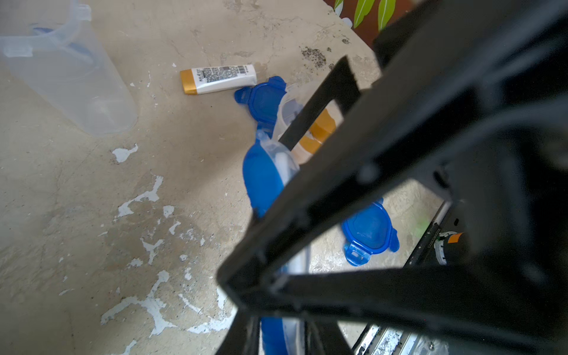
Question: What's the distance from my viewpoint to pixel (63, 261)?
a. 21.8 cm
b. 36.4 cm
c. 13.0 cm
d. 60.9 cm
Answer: a.

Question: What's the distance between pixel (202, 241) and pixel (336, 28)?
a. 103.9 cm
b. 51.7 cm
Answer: b.

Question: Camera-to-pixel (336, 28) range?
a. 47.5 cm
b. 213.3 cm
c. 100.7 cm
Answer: a.

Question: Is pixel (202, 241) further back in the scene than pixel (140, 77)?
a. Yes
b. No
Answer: b.

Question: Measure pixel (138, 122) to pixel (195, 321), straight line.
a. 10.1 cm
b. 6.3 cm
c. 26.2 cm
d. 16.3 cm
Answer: c.

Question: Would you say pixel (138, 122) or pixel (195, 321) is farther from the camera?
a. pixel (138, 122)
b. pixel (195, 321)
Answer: a.

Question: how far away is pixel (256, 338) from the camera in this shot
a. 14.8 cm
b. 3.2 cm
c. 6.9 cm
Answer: c.

